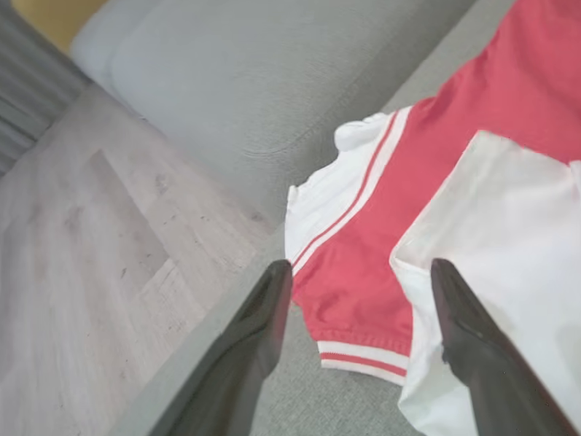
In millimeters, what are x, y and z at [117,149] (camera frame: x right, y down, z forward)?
(-778, -308, 1820)

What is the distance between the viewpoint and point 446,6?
1.361ft

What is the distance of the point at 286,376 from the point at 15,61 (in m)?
3.343

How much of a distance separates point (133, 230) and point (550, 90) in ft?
4.256

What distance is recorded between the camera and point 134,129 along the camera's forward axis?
184.8cm

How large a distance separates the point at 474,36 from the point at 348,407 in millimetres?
304

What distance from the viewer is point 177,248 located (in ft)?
3.542

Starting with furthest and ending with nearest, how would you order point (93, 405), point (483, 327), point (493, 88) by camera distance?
point (93, 405) > point (493, 88) > point (483, 327)

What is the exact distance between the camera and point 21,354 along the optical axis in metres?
1.277

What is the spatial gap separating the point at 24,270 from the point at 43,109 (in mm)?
1756

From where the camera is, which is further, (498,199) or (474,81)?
(474,81)

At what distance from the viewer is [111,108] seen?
7.460 feet

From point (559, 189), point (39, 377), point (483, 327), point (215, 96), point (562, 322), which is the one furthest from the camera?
point (39, 377)

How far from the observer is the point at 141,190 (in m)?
1.432

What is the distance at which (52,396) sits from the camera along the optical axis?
1.041 meters

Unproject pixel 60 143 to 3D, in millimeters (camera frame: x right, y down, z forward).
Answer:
(-1404, -457, 2506)

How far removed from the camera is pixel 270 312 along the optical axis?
83 millimetres

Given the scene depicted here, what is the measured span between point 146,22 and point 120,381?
92.9 cm

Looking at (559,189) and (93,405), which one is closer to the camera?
(559,189)

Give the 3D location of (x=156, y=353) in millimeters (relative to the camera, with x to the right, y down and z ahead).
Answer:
(-312, 321, 883)

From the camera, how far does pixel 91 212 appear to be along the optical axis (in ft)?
5.196

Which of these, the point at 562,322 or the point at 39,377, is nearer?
the point at 562,322

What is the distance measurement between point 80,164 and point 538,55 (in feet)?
7.139
